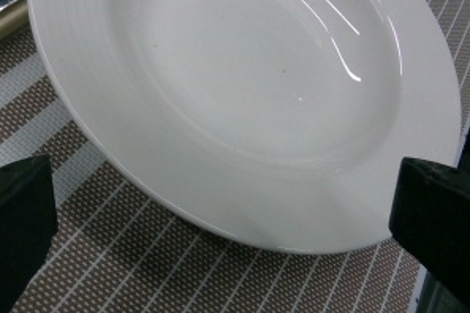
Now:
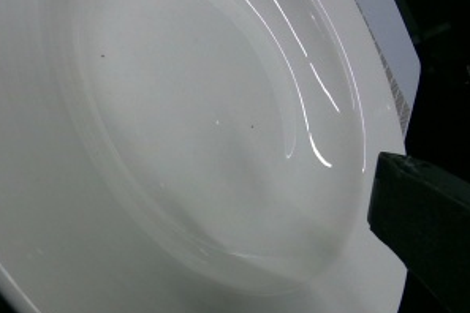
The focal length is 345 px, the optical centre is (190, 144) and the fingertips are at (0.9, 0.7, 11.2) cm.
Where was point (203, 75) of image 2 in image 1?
[235, 40]
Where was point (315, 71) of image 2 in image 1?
[338, 10]
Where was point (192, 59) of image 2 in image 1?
[224, 31]
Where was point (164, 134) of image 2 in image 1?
[210, 88]
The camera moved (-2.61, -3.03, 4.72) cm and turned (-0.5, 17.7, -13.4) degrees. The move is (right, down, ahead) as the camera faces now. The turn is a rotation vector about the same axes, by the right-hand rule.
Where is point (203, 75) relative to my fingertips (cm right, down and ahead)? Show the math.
In image 1: (235, 40)
Lens distortion: small
Corrected for the turn = (235, 40) rotated by (0.5, -17.7, 13.4) degrees = (152, 38)
Disparity in x = 152 − 203 = -51 px
Pixels from centre = 152 − 190 = -38 px
Depth = (focal length × move right − pixels from centre × move ahead) / disparity = (345 × (-2.61) − (-38) × 4.72) / (-51) = (-900.45 − (-179.36)) / (-51) = -721.09 / (-51) = 14.1 cm
Right of the camera = (x − centre x) × depth / focal length = (203 − 190) × 14.1 / 345 = 0.5 cm
Down from the camera = (y − centre y) × depth / focal length = (75 − 144) × 14.1 / 345 = -2.8 cm
Offset = (right, down, depth) − fingertips = (0.5, -2.8, 14.1) − (0.9, 0.7, 11.2) = (-0.4, -3.5, 2.9) cm
Between the fingers? no
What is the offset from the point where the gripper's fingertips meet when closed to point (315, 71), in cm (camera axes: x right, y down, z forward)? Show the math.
In image 1: (338, 10)
Lens distortion: small
Corrected for the turn = (338, 10) rotated by (0.5, -17.7, 13.4) degrees = (249, 41)
Disparity in x = 249 − 315 = -66 px
Pixels from centre = 249 − 190 = 59 px
Depth = (focal length × move right − pixels from centre × move ahead) / disparity = (345 × (-2.61) − 59 × 4.72) / (-66) = (-900.45 − 278.48) / (-66) = -1178.93 / (-66) = 17.9 cm
Right of the camera = (x − centre x) × depth / focal length = (315 − 190) × 17.9 / 345 = 6.5 cm
Down from the camera = (y − centre y) × depth / focal length = (71 − 144) × 17.9 / 345 = -3.8 cm
Offset = (right, down, depth) − fingertips = (6.5, -3.8, 17.9) − (0.9, 0.7, 11.2) = (5.6, -4.5, 6.7) cm
Between the fingers? no
